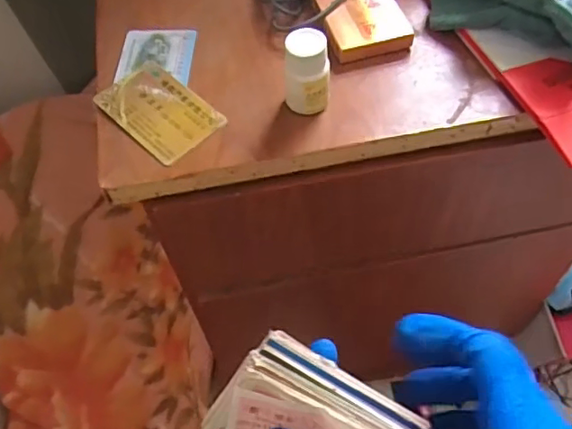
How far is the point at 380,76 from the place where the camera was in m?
0.41

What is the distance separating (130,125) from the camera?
0.39 meters

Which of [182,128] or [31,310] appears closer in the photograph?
[182,128]

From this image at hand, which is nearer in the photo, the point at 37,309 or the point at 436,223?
the point at 436,223

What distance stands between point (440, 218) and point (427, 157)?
0.08 metres

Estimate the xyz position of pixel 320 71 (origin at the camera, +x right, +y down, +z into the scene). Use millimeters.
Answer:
(22, -90, 361)

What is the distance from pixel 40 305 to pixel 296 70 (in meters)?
0.75

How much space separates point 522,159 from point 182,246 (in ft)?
0.87

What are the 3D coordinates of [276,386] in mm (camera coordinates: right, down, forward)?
(-4, 74, 249)

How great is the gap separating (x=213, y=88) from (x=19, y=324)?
0.70 m

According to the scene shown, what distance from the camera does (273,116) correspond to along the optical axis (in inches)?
15.30

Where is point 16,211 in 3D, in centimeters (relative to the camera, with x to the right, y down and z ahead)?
(-44.7, -0.5, 95.4)

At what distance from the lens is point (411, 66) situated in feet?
1.36

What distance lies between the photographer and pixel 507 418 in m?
0.24

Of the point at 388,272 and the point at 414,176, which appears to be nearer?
the point at 414,176

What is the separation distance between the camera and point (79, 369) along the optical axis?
0.93 m

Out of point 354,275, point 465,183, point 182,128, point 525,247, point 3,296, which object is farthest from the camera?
point 3,296

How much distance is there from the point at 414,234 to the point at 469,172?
0.275 feet

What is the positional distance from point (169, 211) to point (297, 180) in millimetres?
92

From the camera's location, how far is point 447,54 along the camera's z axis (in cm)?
41.7

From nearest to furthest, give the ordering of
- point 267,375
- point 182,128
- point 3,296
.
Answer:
1. point 267,375
2. point 182,128
3. point 3,296

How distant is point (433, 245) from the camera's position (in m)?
0.51

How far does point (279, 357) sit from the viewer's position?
257mm
